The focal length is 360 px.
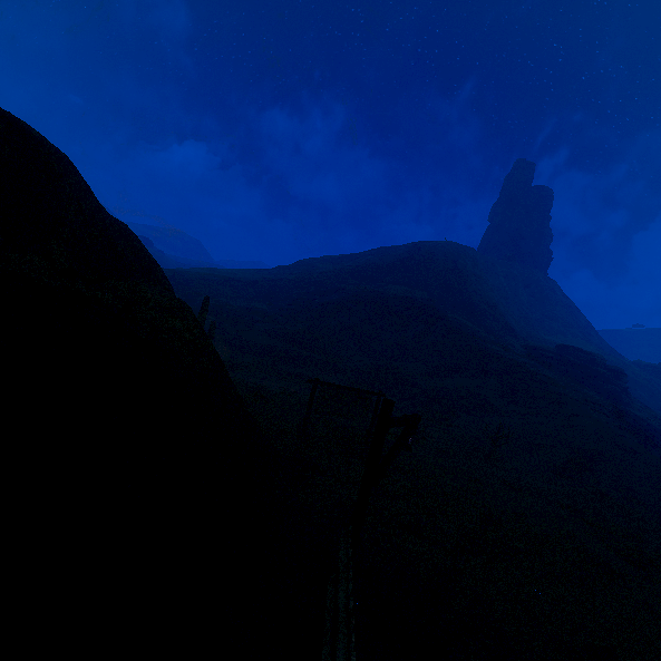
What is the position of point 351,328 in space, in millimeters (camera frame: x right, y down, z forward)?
(2127, -251, 36797)

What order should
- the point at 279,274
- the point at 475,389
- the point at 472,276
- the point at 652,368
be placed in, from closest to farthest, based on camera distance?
the point at 475,389 < the point at 472,276 < the point at 279,274 < the point at 652,368

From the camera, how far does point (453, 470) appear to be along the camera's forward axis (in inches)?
557

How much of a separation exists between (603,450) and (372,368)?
53.1 ft

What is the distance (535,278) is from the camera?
80.4m

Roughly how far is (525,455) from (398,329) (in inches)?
766

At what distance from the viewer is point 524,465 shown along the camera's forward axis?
18185 millimetres

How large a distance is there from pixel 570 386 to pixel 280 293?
113ft

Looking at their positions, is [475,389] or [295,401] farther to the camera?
[475,389]

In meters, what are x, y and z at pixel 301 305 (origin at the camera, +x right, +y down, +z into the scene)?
(-3.39, -2.84, 40.97)

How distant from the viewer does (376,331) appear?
122 ft

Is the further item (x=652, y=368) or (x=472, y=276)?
(x=652, y=368)

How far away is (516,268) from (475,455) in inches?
2784

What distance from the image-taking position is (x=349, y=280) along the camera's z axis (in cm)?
5020

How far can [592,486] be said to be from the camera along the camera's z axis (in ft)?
56.1

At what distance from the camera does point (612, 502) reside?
1563 cm

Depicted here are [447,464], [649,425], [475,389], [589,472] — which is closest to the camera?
[447,464]

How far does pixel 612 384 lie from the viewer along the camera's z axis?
4094 cm

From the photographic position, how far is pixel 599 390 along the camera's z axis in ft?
125

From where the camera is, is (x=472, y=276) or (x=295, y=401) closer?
(x=295, y=401)

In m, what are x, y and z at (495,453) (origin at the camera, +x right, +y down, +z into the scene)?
(8.90, 6.62, 19.33)

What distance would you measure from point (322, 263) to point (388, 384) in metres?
36.6

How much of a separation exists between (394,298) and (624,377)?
31329 millimetres
